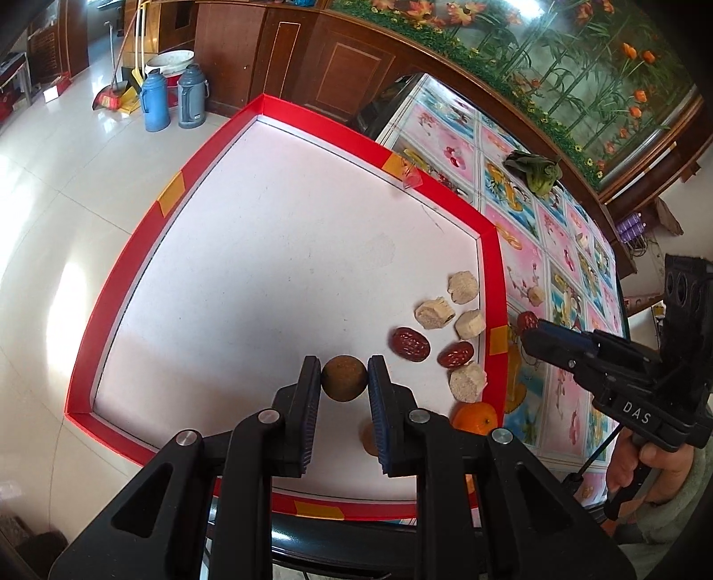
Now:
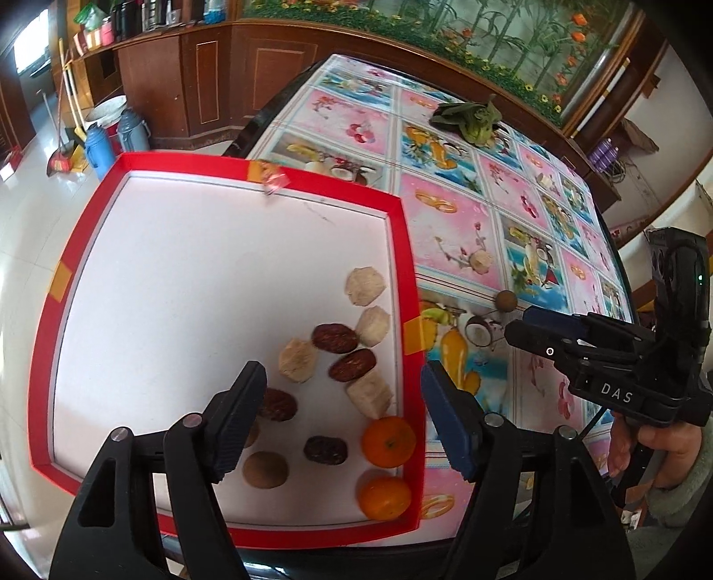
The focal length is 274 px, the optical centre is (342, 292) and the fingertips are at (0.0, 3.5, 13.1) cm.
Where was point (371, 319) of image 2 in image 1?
[476, 317]
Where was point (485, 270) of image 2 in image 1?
[537, 304]
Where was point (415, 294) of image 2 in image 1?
[503, 306]
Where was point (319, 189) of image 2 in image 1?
[438, 198]
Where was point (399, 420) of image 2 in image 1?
[489, 406]
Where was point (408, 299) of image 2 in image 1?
[497, 309]
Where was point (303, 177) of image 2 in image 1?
[430, 183]
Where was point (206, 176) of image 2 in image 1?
[342, 149]
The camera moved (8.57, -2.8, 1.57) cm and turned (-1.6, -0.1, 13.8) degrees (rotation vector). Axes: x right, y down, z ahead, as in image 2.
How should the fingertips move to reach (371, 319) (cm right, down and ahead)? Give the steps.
Match in image 1: (476, 317)
Lens distortion: too large to triangulate
Depth by eye ≈ 17.7 cm
Right of the camera = (x − centre x) × depth ÷ focal length = (371 − 342) × 17.7 ÷ 274 = 1.9 cm
Down from the camera = (y − centre y) × depth ÷ focal length = (319 − 292) × 17.7 ÷ 274 = 1.7 cm
From the fingertips = (right, down, depth) − fingertips = (1.9, 1.7, 17.7) − (0.0, 3.5, 13.1) = (1.9, -1.8, 4.6) cm
Between the fingers? no
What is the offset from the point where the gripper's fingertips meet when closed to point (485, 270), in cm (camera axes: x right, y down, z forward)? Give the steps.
Match in image 1: (537, 304)
Lens distortion: too large to triangulate
Depth by eye ≈ 25.8 cm
Right of the camera ≈ 14.9 cm
Down from the camera ≈ -2.3 cm
From the fingertips = (right, down, depth) − fingertips = (14.9, -2.3, 25.8) − (0.0, 3.5, 13.1) = (14.9, -5.8, 12.7) cm
Between the fingers? no
